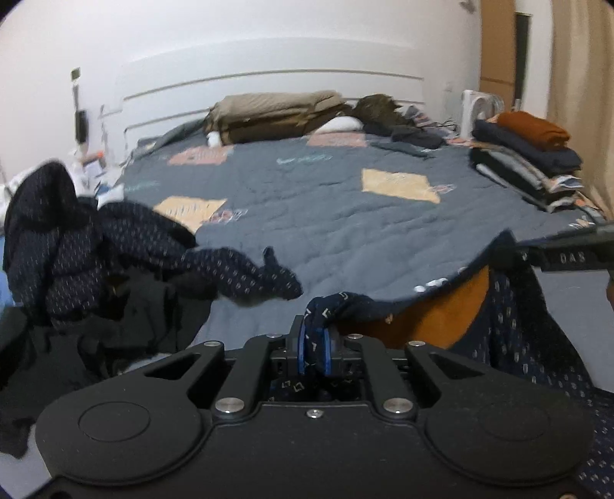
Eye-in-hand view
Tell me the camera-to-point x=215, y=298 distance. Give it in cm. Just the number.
39.3
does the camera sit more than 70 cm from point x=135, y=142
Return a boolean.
true
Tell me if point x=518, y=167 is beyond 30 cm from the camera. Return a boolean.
true
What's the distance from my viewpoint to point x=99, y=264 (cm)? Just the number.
30.1
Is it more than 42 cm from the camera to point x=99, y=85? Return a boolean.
true
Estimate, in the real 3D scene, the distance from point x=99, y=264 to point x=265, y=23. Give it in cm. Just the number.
152.3
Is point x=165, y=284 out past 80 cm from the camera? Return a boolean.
false
